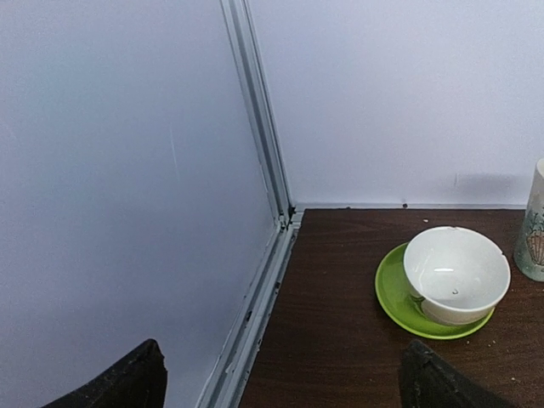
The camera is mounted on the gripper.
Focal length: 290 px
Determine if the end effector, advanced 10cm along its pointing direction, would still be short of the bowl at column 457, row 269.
Yes
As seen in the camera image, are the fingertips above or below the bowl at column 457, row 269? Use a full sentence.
In the camera image, the fingertips are below the bowl at column 457, row 269.
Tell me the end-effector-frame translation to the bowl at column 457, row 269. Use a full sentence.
Measured from the fingertips in the tool frame, the bowl at column 457, row 269 lies 20.5cm right, 9.1cm down and 17.1cm forward.
